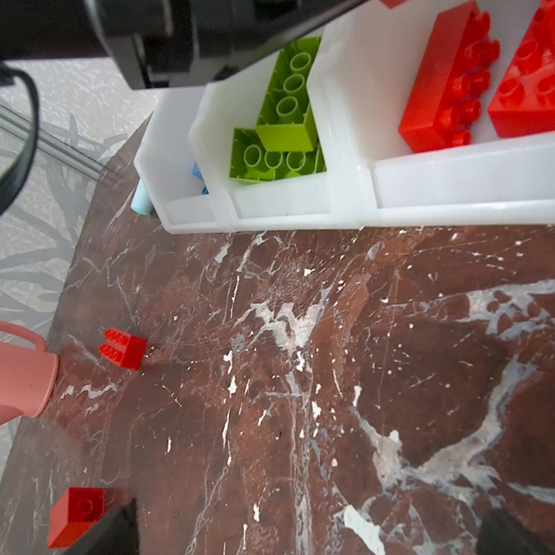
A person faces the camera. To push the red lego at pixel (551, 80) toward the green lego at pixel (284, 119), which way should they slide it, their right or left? Right.
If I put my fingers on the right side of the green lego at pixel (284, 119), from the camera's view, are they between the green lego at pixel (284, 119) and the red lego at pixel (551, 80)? Yes.
